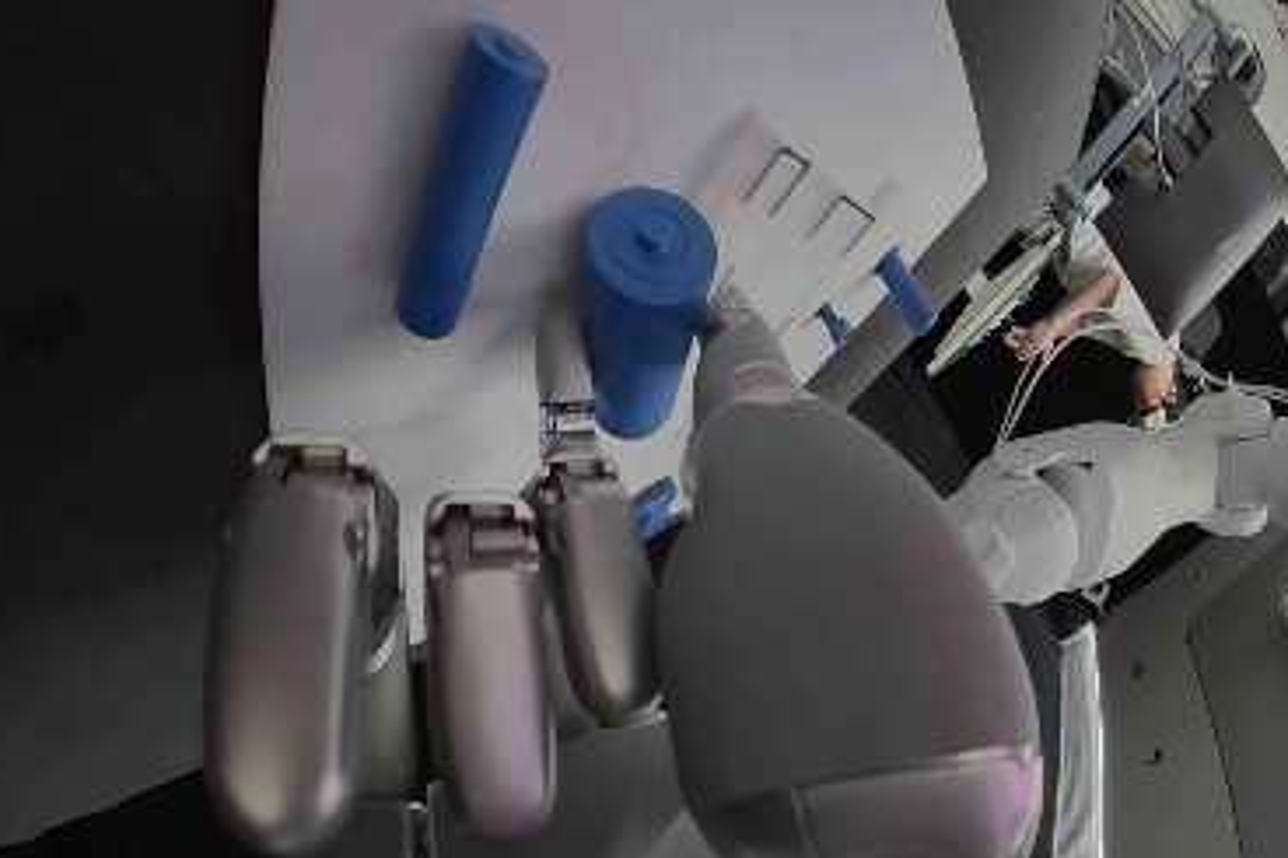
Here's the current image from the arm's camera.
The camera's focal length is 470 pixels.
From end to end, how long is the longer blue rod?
approx. 4.9 cm

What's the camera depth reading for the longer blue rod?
approx. 6.7 cm

